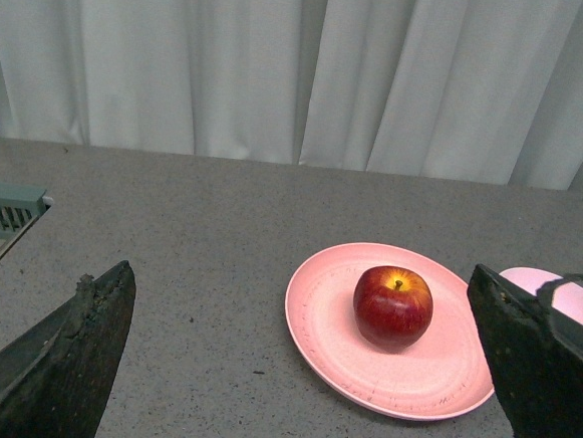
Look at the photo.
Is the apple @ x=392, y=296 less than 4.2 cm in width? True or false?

false

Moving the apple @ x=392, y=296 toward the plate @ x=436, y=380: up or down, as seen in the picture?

down

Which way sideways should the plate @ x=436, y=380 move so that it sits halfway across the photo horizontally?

left

